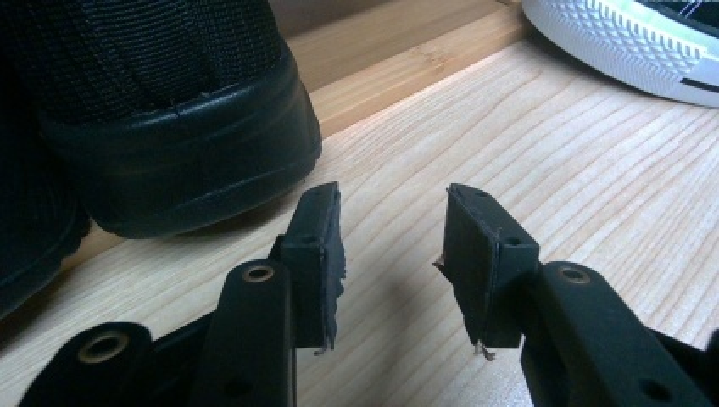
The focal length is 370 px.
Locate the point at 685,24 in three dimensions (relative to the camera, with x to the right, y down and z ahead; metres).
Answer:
(0.144, -0.079, 0.162)

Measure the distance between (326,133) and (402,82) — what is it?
48 mm

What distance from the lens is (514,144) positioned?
0.538 ft

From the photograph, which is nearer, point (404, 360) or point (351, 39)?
point (404, 360)

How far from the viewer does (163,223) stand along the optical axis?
0.340ft

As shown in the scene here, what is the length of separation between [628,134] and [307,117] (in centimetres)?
14.9

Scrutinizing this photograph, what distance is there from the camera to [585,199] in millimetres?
146

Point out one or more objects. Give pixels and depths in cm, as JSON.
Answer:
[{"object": "all-black shoe", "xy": [160, 128], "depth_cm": 8.8}]

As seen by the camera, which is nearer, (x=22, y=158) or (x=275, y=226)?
(x=22, y=158)

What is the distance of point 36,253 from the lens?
9.8 centimetres

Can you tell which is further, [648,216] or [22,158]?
[648,216]

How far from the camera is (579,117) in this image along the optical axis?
177 millimetres

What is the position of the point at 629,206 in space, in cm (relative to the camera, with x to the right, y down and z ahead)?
(10.6, 0.1, 14.4)

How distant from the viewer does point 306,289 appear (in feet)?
0.243

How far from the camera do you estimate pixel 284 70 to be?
0.104 metres

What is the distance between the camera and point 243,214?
0.139 metres

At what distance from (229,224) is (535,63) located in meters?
0.183

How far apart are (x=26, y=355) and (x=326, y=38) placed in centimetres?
19.2
